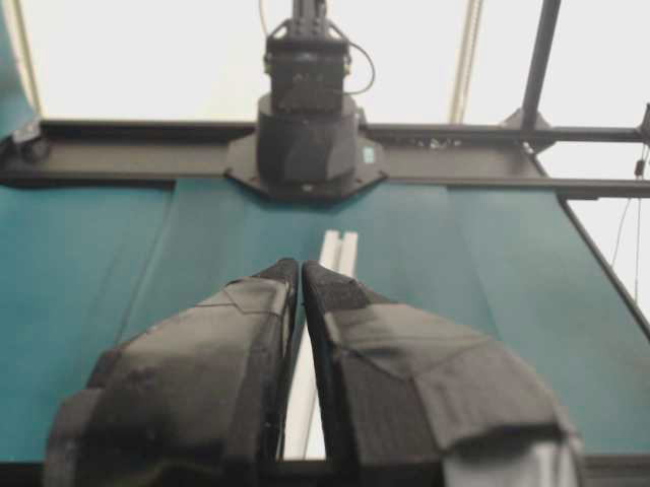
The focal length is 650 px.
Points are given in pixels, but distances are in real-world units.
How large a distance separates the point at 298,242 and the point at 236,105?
0.759m

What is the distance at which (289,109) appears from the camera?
0.710 metres

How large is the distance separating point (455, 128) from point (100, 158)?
471 millimetres

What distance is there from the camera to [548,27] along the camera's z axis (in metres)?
0.883

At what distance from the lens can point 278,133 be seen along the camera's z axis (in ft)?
2.324

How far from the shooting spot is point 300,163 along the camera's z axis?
0.721 meters

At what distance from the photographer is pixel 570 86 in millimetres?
1149

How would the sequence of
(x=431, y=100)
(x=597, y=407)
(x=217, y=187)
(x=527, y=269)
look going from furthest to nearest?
(x=431, y=100), (x=217, y=187), (x=527, y=269), (x=597, y=407)

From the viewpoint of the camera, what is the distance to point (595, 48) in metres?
1.123

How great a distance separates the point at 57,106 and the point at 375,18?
0.693 m

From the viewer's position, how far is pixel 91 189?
2.499 feet

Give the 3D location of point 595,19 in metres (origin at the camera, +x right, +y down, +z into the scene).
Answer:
(0.486, -0.378, 1.106)

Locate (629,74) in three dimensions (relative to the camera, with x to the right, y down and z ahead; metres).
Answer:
(0.555, -0.290, 1.129)

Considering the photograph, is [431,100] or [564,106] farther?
[431,100]

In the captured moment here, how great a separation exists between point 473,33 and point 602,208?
25.67 inches

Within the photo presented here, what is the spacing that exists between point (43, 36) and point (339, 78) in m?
0.876

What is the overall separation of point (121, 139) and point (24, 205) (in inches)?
6.98

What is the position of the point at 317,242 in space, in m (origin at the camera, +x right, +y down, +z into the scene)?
(0.004, 0.004, 0.653)

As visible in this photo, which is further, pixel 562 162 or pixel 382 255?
pixel 562 162

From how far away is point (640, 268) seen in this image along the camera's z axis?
661 millimetres

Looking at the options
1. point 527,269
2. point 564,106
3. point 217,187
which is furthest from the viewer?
point 564,106

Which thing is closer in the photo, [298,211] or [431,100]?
[298,211]

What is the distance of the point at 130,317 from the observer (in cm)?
54.8
